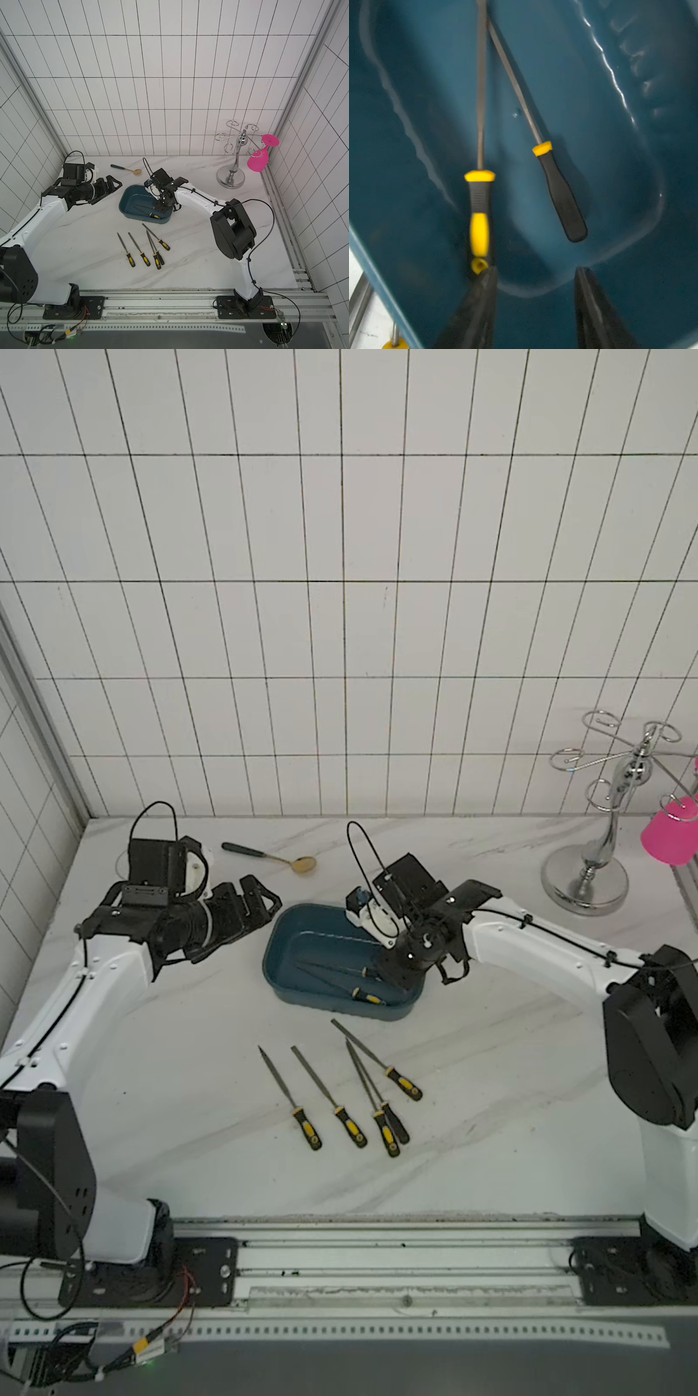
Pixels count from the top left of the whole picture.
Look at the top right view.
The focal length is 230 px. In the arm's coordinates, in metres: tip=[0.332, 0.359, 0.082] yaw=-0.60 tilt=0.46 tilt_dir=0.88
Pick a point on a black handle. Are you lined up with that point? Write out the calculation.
Black handle: pixel (559, 194)
Where the gripper would land: (534, 229)
Gap right in the image ≈ 0.015 m
Gap up in the image ≈ 0.025 m
Image right, in the arm's axes = (cos(yaw), sin(yaw)) = (cos(-0.60), sin(-0.60)) = (0.825, -0.565)
Image up, in the arm's axes = (-sin(yaw), cos(yaw)) = (0.565, 0.825)
Move = gap right · image right + gap up · image up = 0.015 · (0.825, -0.565) + 0.025 · (0.565, 0.825) = (0.026, 0.012) m
Target = tip + move = (0.332, 0.359) + (0.026, 0.012) = (0.358, 0.371) m
Distance to move = √(0.026² + 0.012²) = 0.029 m
Lined up (within 0.02 m)? 0.029 ≥ 0.02, so no
